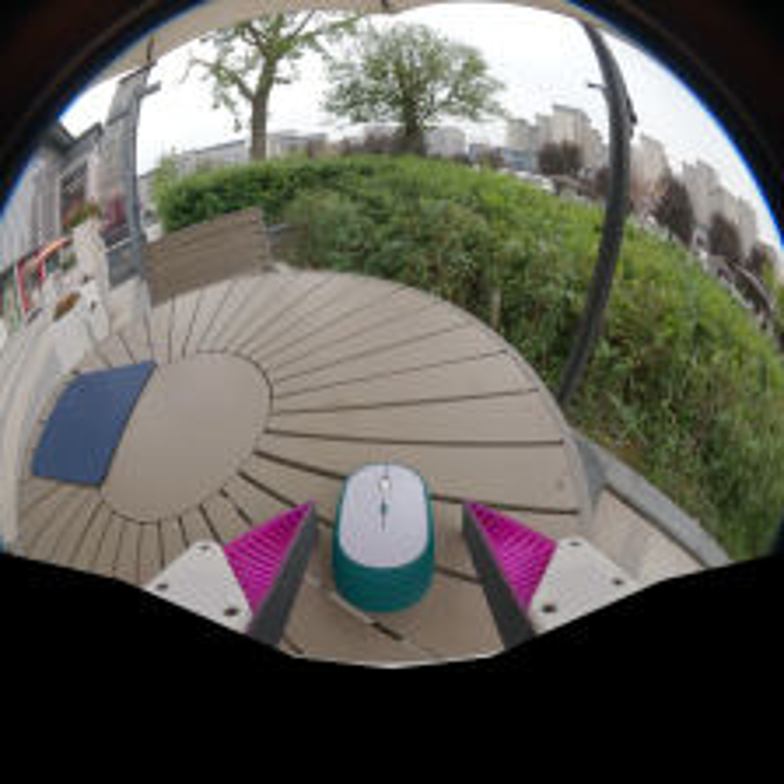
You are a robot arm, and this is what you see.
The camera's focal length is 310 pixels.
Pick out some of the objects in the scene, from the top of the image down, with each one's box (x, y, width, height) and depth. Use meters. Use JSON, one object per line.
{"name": "brown slatted chair", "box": [144, 206, 129, 98], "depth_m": 0.837}
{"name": "teal and white computer mouse", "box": [332, 462, 102, 150], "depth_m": 0.161}

